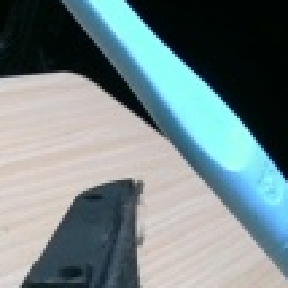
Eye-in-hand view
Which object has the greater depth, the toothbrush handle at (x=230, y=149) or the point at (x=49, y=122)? the point at (x=49, y=122)
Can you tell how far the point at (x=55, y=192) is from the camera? 47.0 cm
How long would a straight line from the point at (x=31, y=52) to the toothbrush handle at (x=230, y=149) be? 141.6 cm
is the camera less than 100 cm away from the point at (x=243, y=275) yep
